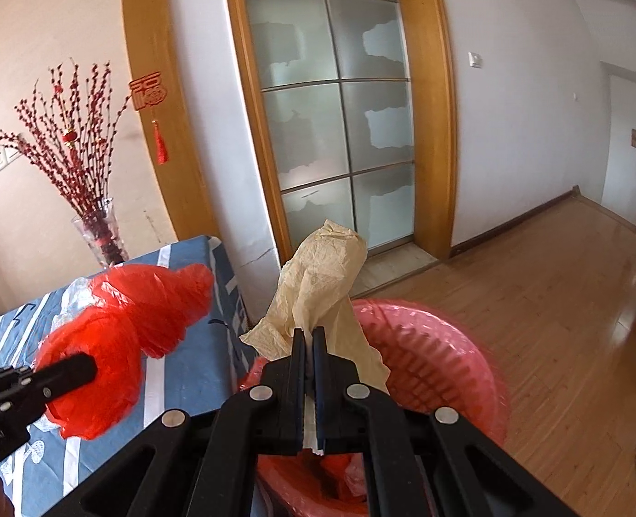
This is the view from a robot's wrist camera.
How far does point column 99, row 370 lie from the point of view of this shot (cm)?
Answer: 11.9 cm
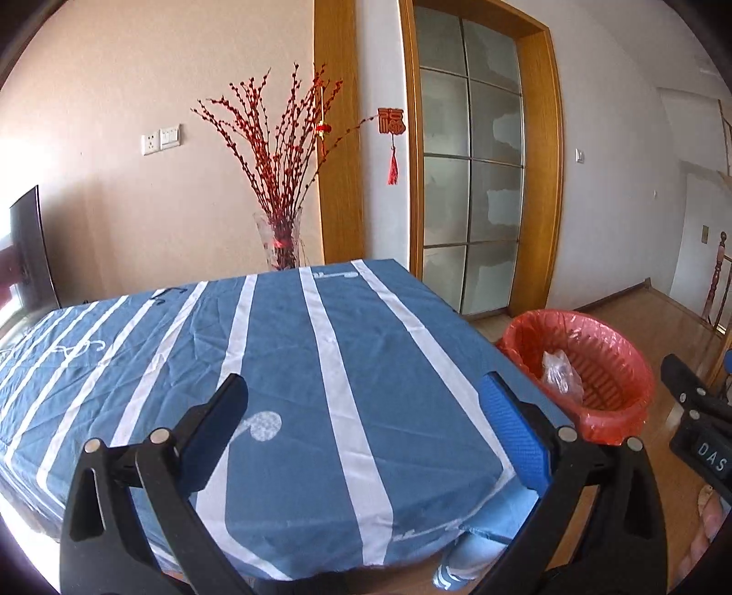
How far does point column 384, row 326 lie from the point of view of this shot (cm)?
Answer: 41.9 cm
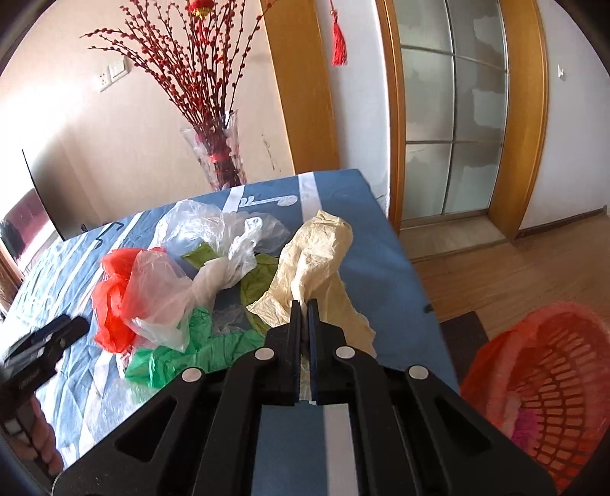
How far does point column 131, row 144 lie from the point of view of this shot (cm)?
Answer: 66.7 cm
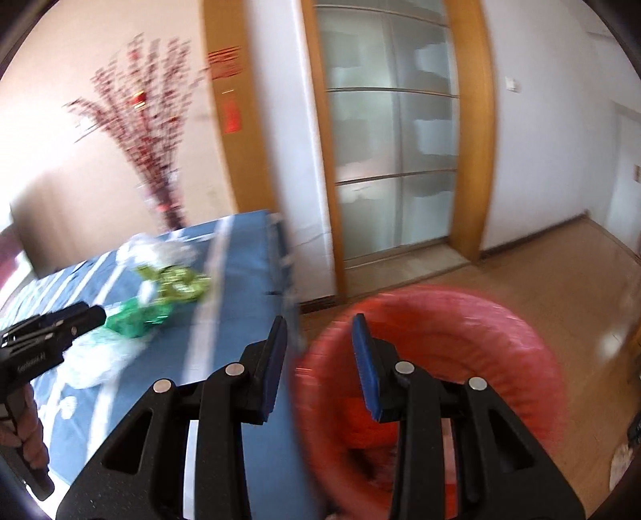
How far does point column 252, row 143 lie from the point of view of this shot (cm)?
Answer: 80.1 cm
